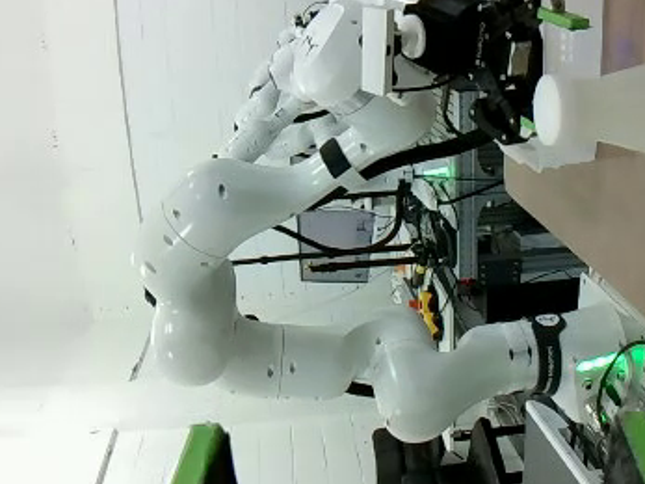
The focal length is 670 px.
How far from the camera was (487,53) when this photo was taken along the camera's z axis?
55.7 cm

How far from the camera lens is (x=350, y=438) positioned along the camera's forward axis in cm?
381.0

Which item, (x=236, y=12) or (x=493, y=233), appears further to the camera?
(x=236, y=12)

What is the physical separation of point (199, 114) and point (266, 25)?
0.796m

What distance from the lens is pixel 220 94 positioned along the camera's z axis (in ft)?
15.522

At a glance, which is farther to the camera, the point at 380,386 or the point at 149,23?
the point at 149,23

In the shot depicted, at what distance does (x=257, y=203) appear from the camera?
0.751 m

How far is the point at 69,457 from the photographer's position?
144.25 inches

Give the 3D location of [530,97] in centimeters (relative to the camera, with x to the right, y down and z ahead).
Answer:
(17.9, -12.6, 55.9)

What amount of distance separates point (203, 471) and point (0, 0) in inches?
201.21

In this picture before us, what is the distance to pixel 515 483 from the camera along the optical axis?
2.810 meters

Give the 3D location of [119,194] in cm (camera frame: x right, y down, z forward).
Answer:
(-153.5, -35.9, 495.4)

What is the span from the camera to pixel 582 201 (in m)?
0.791

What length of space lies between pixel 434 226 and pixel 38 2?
3611 millimetres

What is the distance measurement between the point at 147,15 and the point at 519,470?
147.07 inches

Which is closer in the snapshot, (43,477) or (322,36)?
(322,36)

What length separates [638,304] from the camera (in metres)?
0.661

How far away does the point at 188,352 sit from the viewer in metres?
0.830

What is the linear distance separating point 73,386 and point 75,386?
0.049 feet

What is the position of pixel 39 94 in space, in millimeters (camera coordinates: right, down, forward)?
(-2087, -1078, 4600)

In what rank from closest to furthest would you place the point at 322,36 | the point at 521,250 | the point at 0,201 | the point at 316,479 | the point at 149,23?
1. the point at 322,36
2. the point at 521,250
3. the point at 316,479
4. the point at 149,23
5. the point at 0,201

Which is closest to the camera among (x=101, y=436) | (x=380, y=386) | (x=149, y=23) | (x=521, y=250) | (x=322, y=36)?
(x=322, y=36)

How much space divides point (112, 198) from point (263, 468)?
243.4cm
